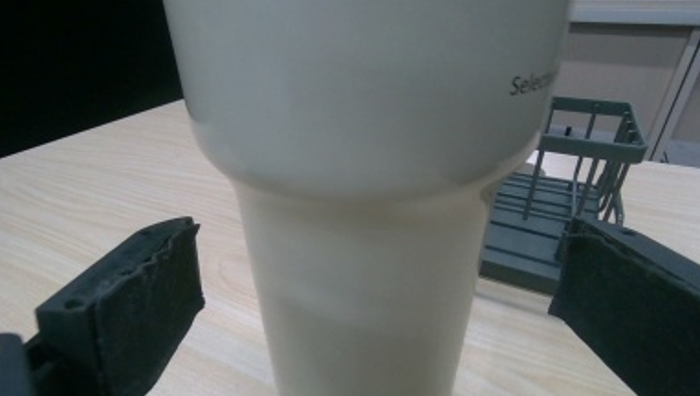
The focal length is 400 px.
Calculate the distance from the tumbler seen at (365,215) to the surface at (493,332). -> 187 mm.
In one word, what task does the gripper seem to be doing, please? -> Grasping
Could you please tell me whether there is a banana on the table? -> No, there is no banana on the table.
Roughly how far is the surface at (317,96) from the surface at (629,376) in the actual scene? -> 79 mm.
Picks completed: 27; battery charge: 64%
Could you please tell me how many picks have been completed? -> 27 picks
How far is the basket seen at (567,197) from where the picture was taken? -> 312 mm.
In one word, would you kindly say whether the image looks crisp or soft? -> Soft
